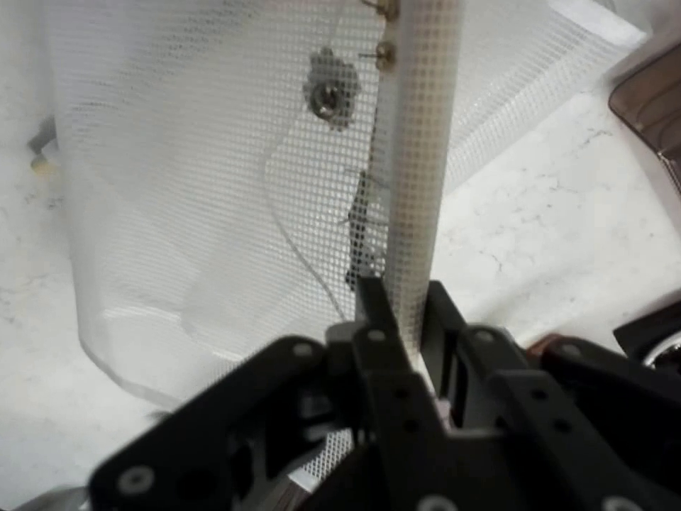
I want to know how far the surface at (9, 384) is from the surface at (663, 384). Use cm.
The distance is about 48.5cm.

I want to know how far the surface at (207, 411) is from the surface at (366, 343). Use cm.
The distance is about 4.3cm.

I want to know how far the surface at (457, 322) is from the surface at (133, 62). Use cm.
The distance is about 21.7cm.

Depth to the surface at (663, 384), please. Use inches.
4.4in from the camera.

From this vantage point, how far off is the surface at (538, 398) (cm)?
It's 9.9cm away.

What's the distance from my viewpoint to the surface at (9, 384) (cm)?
43.3cm.

